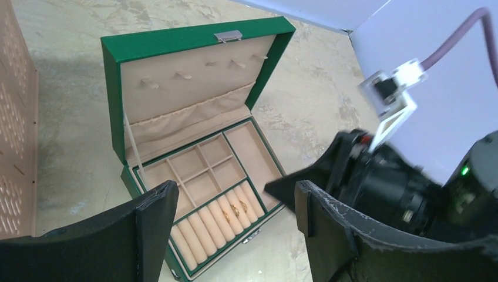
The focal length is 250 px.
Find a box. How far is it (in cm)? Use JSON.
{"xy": [189, 73], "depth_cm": 28.8}
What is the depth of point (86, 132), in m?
0.362
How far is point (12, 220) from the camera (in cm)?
23.5
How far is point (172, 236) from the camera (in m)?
0.324
